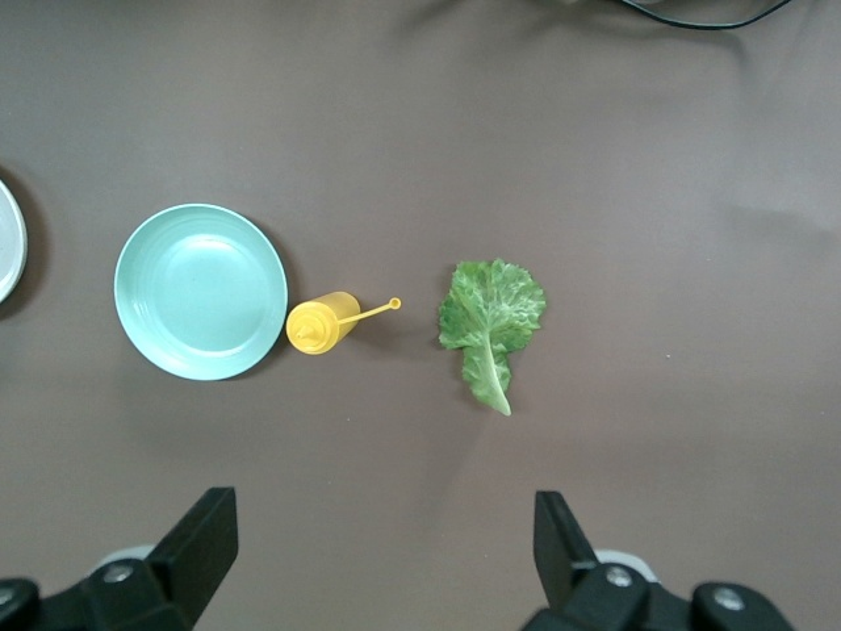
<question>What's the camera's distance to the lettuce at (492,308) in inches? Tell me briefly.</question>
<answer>Looks like 22.5 inches.</answer>
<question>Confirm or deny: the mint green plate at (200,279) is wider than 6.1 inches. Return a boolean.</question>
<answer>True</answer>
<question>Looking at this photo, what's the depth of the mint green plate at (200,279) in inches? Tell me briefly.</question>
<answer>About 23.1 inches.</answer>
